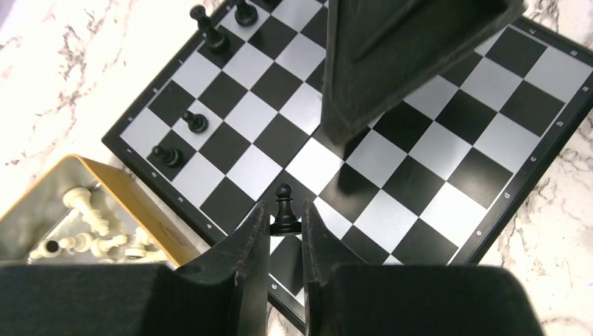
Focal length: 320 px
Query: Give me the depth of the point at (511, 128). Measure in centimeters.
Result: 21.8 centimeters.
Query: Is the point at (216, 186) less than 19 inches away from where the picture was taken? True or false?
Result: True.
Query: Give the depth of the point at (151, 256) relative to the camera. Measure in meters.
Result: 0.242 meters.
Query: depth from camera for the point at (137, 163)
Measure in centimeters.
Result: 25.8 centimeters.
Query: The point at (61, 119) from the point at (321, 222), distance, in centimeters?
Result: 30.3 centimeters.
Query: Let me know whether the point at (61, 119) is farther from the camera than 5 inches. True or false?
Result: True.
